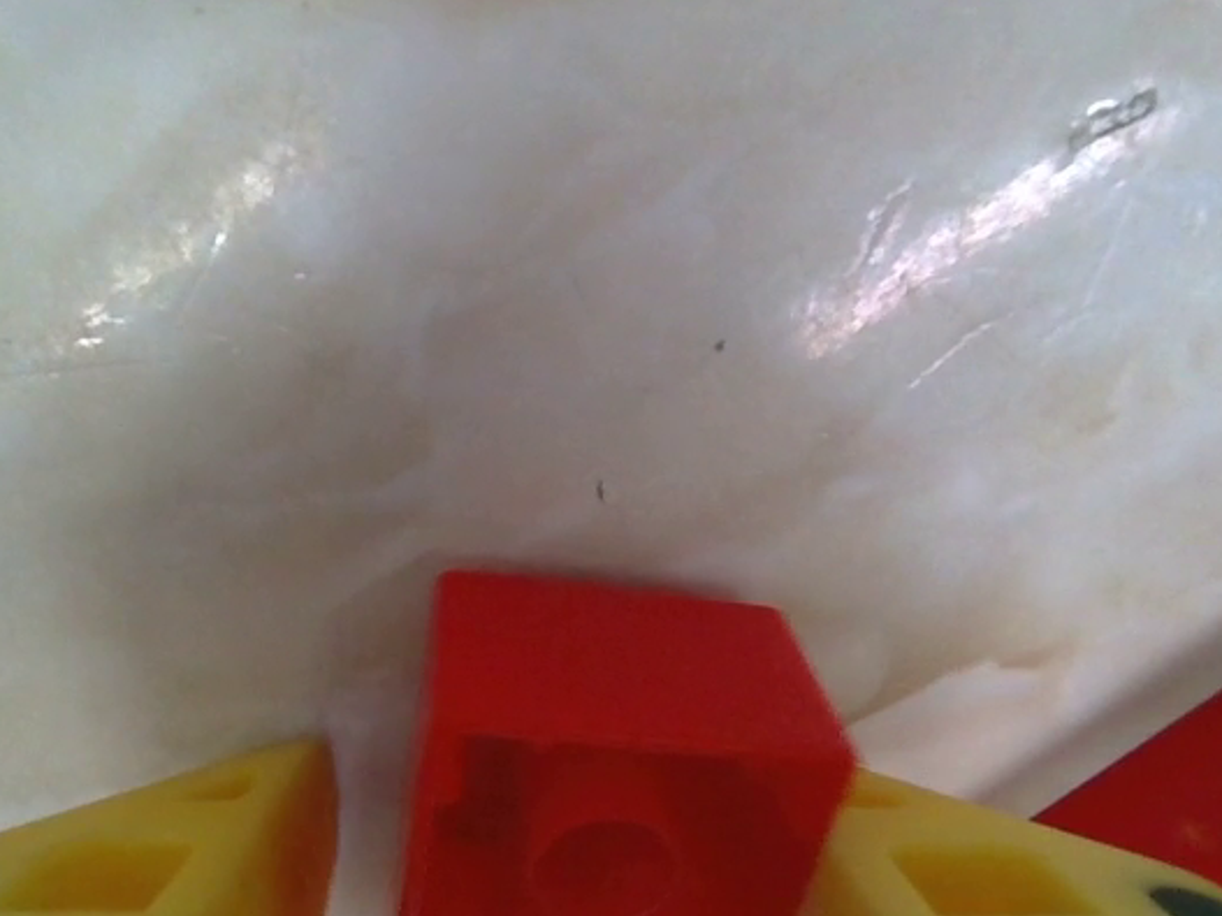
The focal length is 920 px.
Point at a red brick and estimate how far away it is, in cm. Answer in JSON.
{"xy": [608, 757], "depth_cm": 6.6}
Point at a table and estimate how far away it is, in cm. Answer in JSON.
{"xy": [504, 244], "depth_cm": 7.2}
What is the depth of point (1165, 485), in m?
0.086
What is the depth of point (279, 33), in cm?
6.4
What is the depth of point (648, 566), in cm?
8.6
